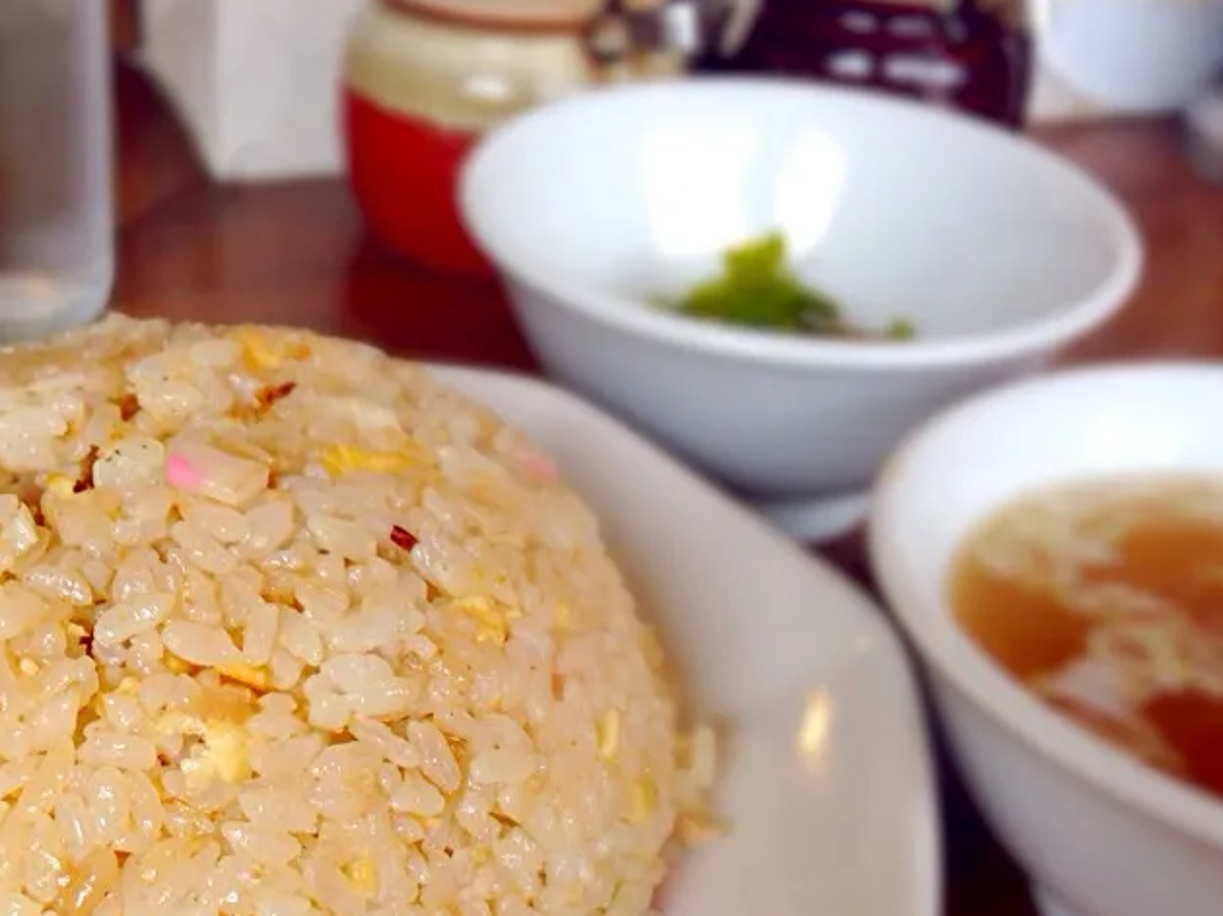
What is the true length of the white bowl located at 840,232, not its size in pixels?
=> 12.0 centimetres or so.
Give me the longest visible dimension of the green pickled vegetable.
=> I'd say 4.1 centimetres.
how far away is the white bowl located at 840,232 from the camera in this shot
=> It's roughly 46.8 centimetres from the lens.
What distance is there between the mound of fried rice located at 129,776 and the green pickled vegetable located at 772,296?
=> Around 18.2 centimetres, point to point.
